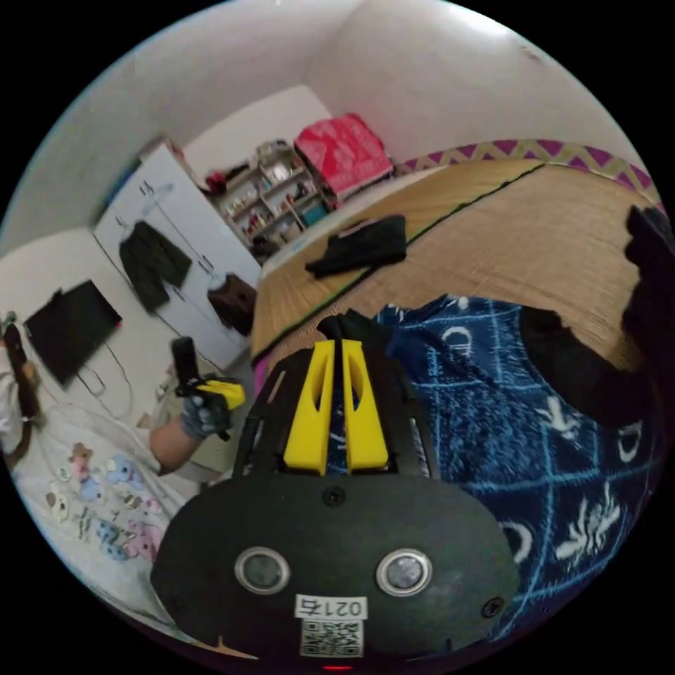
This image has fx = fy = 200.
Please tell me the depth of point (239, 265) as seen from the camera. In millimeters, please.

1858 millimeters

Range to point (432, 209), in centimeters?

57.9 centimeters

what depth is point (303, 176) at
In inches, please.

77.2 inches

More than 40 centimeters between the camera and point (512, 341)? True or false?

false

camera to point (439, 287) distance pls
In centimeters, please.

32.5 centimeters

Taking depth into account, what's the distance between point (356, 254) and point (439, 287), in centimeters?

30.0 centimeters

